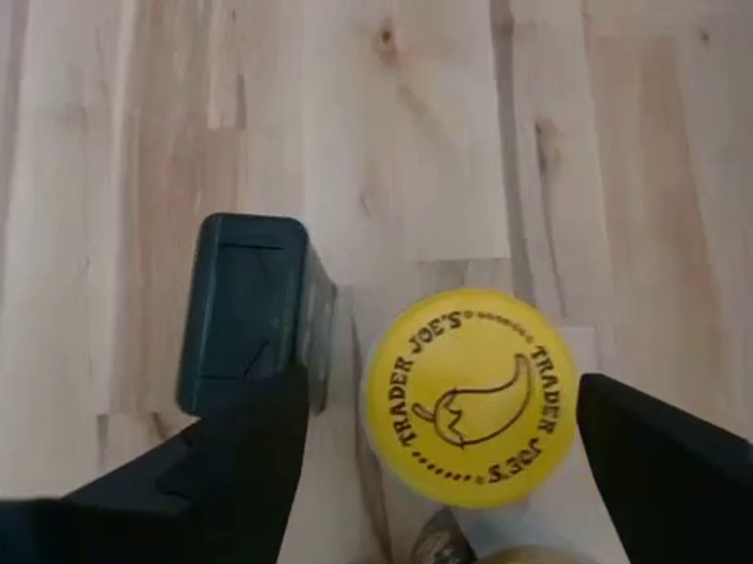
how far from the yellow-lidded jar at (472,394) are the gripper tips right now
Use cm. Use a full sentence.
Measured from the fingertips, the yellow-lidded jar at (472,394) is 1.0 cm away.
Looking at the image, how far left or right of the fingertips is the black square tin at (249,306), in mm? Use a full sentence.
To be in line with the black square tin at (249,306), the fingertips should slide 51 mm to the left.
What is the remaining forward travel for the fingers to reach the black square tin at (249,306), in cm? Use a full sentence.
Depth-wise, along the approach, the black square tin at (249,306) lies in front of the fingers by 4.2 cm.
